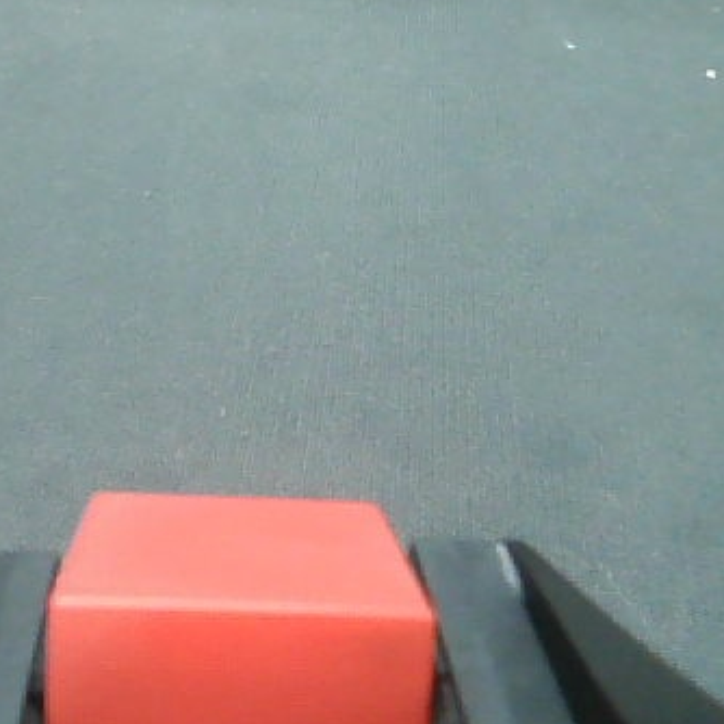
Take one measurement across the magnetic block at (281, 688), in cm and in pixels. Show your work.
Real size ≈ 3.4 cm
Edges: (46, 688), (432, 688)
Apparent size = 432 - 46 = 386 px
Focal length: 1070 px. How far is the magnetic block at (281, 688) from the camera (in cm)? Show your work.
Depth = focal length * real size / apparent size = 1070 * 3.4 / 386 = 9.4 cm
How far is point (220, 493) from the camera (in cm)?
43.2
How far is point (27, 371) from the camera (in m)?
0.493
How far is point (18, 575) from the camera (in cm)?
10.3
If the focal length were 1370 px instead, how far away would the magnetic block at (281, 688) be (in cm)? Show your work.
Depth = focal length * real size / apparent size = 1370 * 3.4 / 386 = 12.1 cm
